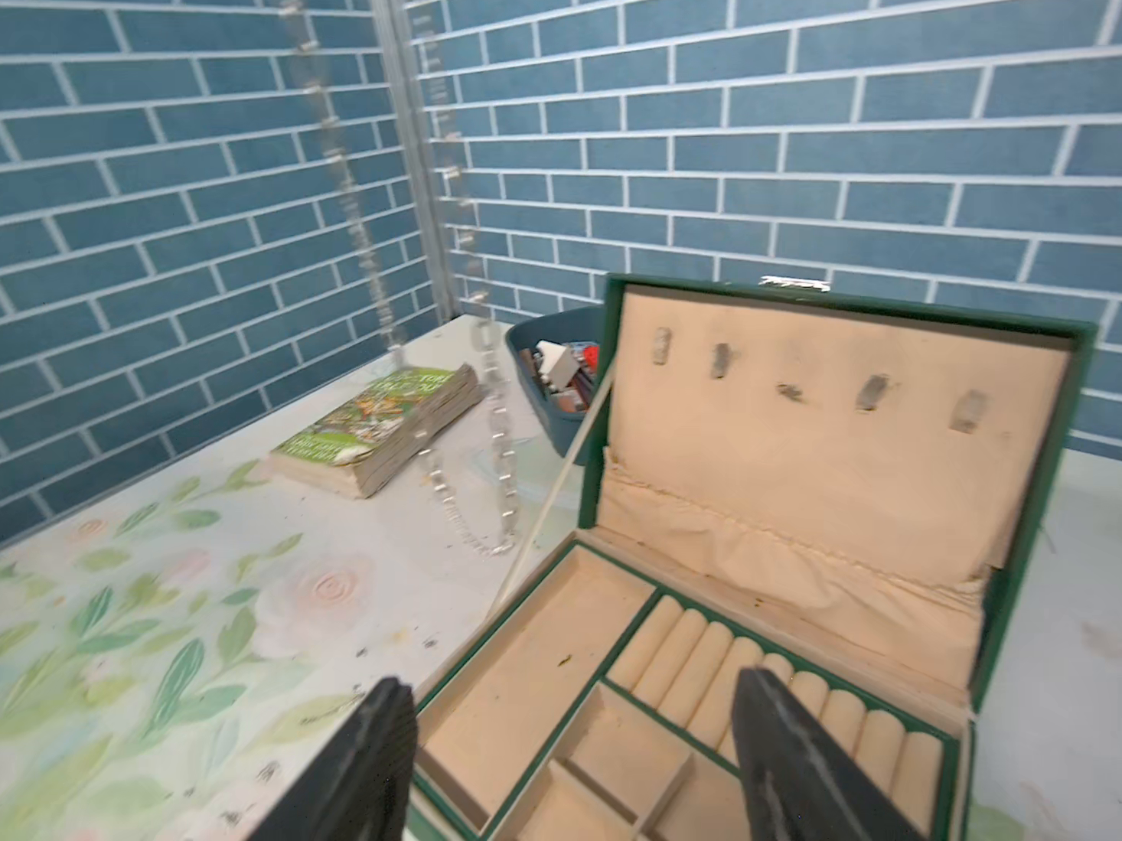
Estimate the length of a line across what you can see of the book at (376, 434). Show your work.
Real size ≈ 21.3 cm
Edge pixels: (306, 482), (473, 370)
Size in the image = √((473 - 306)² + (482 - 370)²) = 201 px
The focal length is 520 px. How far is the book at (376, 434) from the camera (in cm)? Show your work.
Depth = focal length × real size / size in the image = 520 × 21.3 / 201 = 55.1 cm
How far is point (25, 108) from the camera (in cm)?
49.4
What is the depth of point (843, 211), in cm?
52.0
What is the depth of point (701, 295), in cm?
31.7
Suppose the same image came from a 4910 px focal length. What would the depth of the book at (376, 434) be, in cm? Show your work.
Depth = focal length × real size / size in the image = 4910 × 21.3 / 201 = 520.3 cm
